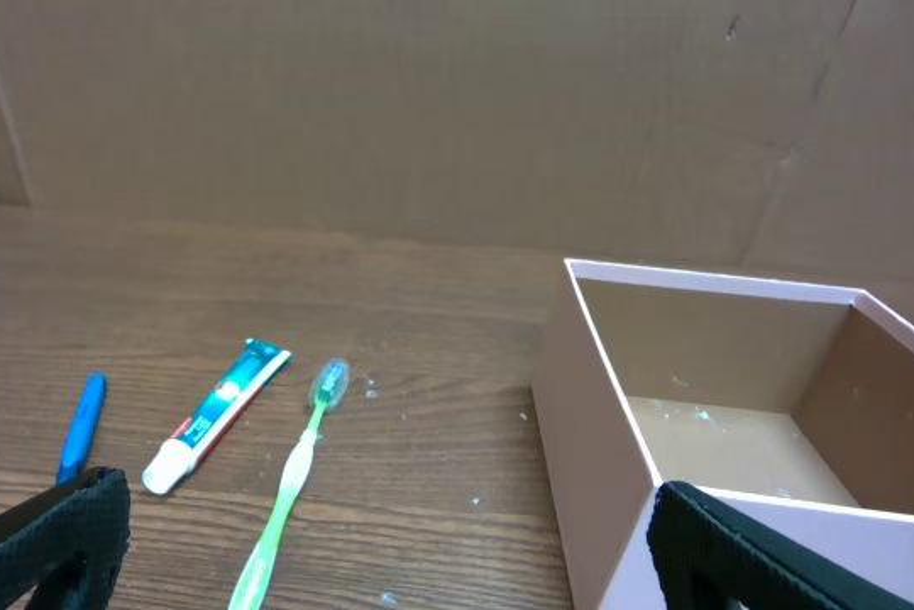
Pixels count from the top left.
What's the fingertip-to-target distance if the target is the teal toothpaste tube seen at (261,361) (cm)?

31

